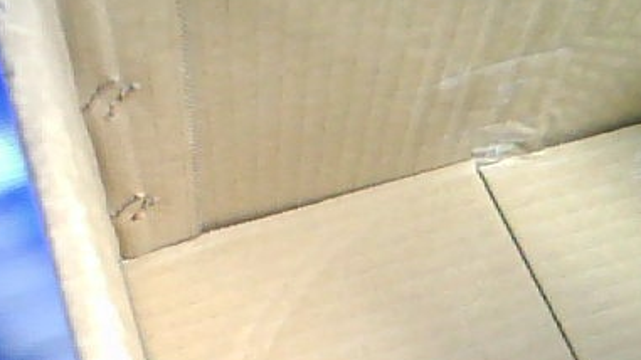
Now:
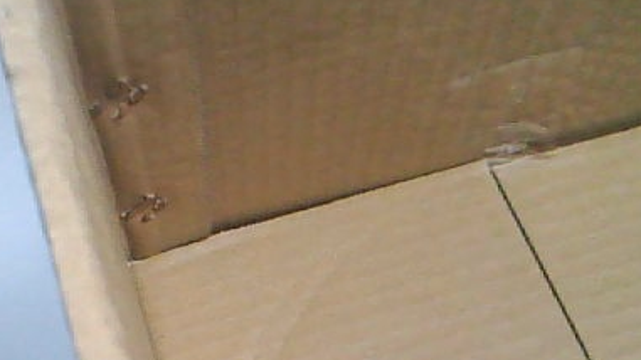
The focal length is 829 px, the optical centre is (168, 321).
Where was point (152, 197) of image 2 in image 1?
[142, 196]
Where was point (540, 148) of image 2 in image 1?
[527, 149]
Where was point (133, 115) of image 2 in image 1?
[124, 113]
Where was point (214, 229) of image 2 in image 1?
[203, 228]
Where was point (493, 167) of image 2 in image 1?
[481, 167]
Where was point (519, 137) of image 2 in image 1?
[506, 137]
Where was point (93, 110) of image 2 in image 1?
[84, 108]
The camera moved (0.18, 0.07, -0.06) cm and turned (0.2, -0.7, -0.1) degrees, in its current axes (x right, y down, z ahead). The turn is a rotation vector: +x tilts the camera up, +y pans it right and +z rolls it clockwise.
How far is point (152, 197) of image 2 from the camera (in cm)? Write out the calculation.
In image 1: (142, 196)
Lens distortion: small
With the camera's turn undone = (142, 196) rotated by (-0.2, 0.7, 0.1) degrees = (152, 199)
Disparity in y = 199 - 197 = 2 px, too small to triangulate
Estimated depth ≈ 29.6 cm
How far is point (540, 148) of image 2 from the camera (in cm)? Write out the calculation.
In image 1: (527, 149)
Lens distortion: small
With the camera's turn undone = (527, 149) rotated by (-0.2, 0.7, 0.1) degrees = (539, 152)
Disparity in y = 152 - 148 = 4 px, too small to triangulate
Estimated depth ≈ 32.5 cm
